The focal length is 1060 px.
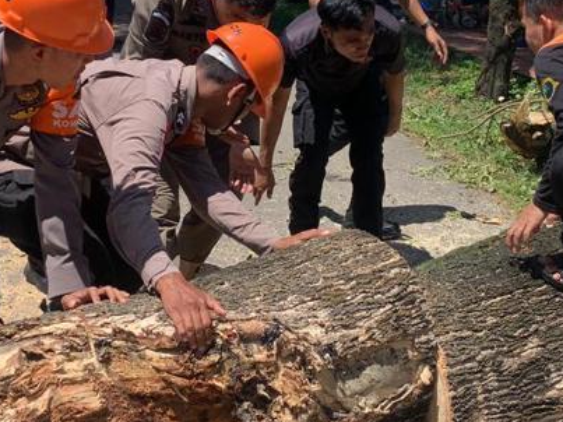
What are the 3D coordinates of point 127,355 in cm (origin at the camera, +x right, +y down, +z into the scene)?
(-36, 34, 250)

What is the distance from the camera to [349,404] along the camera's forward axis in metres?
2.79

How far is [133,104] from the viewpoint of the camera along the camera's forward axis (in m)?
3.16

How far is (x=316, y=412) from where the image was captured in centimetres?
272

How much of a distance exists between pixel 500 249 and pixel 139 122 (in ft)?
3.75

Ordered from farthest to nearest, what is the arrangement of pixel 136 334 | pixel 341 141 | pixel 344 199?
pixel 344 199, pixel 341 141, pixel 136 334

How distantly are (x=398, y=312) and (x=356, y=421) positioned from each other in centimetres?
32

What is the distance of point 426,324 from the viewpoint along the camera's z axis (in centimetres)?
291

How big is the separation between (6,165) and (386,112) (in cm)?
182

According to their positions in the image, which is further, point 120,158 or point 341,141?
point 341,141

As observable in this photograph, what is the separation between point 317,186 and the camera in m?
4.72

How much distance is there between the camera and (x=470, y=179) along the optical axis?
621 centimetres

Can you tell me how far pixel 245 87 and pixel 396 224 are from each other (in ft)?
7.58

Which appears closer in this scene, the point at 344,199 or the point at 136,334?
the point at 136,334

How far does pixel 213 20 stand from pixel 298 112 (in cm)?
63

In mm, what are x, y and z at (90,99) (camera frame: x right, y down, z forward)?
(-601, -349, 3305)

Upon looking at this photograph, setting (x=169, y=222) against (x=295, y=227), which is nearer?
(x=169, y=222)

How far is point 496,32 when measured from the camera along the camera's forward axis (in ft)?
25.6

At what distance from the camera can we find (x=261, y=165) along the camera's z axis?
4301mm

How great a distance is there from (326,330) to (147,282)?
1.59 ft

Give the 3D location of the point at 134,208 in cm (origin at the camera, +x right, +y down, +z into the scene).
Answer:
(-39, -1, 281)

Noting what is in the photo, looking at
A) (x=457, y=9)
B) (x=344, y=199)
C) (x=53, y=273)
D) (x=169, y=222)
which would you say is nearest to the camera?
(x=53, y=273)

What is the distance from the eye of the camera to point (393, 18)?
14.3ft
